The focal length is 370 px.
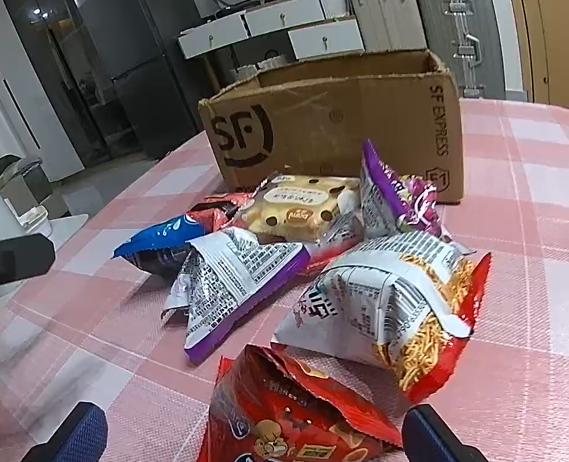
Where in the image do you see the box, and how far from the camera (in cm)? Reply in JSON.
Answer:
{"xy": [332, 125], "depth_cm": 28.1}

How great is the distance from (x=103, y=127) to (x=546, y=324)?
11.365ft

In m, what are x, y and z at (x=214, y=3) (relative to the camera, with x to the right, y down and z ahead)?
(-0.478, -1.815, 2.422)

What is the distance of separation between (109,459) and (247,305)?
127 mm

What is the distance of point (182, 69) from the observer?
238.6 cm

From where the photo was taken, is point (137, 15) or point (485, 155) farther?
point (137, 15)

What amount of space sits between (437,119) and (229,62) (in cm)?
236.3

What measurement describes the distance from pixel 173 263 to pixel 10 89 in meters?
3.986

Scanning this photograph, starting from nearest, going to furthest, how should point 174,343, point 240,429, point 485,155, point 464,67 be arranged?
point 240,429 → point 174,343 → point 485,155 → point 464,67

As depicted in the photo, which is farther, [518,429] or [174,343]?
[174,343]

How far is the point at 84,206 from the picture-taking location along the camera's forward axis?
252.1 cm

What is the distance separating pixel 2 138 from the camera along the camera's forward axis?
2.915 m

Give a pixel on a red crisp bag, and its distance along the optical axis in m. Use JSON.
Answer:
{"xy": [285, 443], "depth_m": 0.118}

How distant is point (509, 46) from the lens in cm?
184.7

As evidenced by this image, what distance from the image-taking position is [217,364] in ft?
0.682

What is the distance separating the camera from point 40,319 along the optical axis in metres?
0.313

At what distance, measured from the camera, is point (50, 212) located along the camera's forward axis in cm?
186.5

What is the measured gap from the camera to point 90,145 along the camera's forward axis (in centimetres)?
314.6

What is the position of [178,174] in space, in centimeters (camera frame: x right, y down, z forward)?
(-15.7, -9.0, 53.5)
